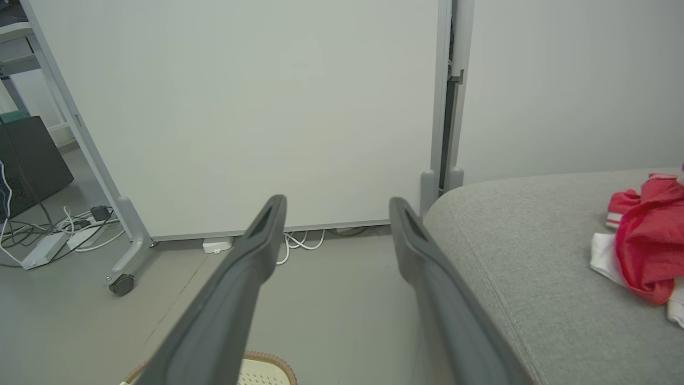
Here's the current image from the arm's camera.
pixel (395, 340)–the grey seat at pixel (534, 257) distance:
40.7cm.
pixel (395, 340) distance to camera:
57.5cm.
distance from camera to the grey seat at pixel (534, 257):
27.8cm.
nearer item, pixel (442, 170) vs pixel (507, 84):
Pixel (507, 84).
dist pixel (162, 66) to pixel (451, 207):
74.3cm.
